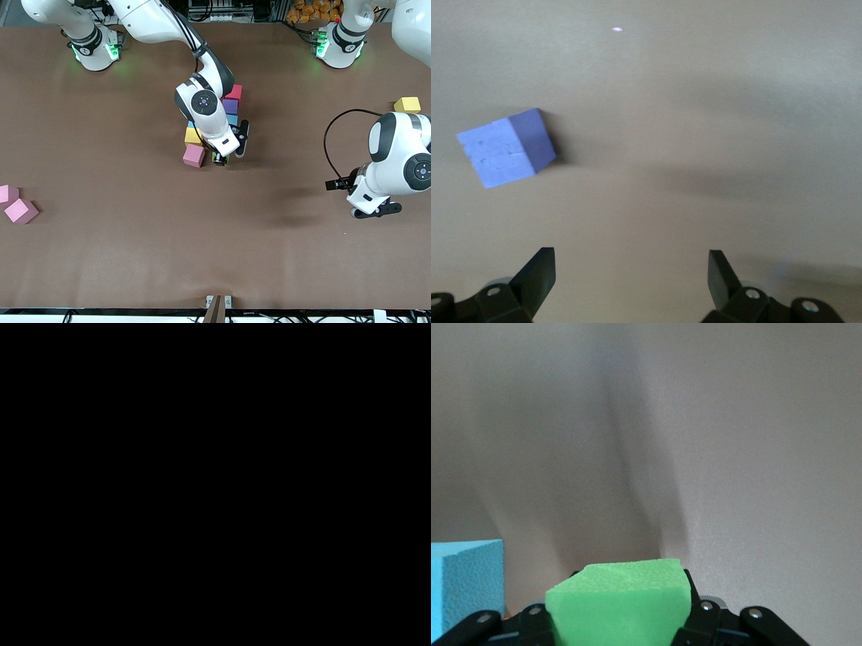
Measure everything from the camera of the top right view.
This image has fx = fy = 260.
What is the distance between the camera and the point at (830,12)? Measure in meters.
0.254 meters
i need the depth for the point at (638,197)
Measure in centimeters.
33.2 centimeters
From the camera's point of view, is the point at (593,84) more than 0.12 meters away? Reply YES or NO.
YES
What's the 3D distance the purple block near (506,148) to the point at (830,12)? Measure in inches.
13.5 inches
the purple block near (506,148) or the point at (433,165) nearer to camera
the purple block near (506,148)
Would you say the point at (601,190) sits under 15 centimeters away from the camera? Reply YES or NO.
NO
